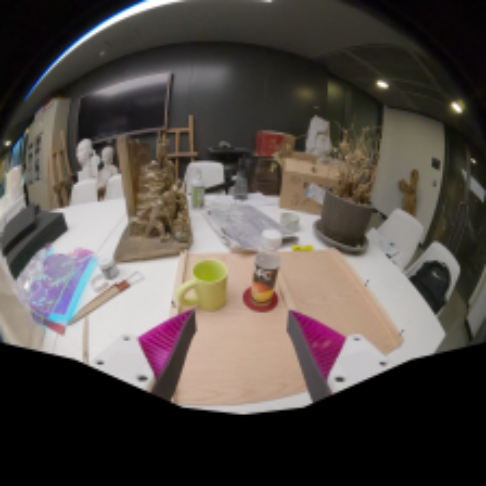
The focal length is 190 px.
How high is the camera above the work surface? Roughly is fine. The camera is at 372 millimeters.
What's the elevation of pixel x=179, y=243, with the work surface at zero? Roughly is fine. Its height is 33 millimeters.
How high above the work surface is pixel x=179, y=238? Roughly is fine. Its height is 48 millimeters.
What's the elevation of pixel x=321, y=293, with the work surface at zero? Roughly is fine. Its height is 0 millimeters.
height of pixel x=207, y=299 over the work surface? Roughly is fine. It's 50 millimeters up.
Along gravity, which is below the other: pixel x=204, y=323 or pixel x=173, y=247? It's pixel x=204, y=323.
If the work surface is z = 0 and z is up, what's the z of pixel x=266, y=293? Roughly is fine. It's 49 millimeters up.
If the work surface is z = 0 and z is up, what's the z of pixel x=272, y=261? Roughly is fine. Its height is 136 millimeters.
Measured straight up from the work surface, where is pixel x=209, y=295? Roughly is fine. It's 63 millimeters up.
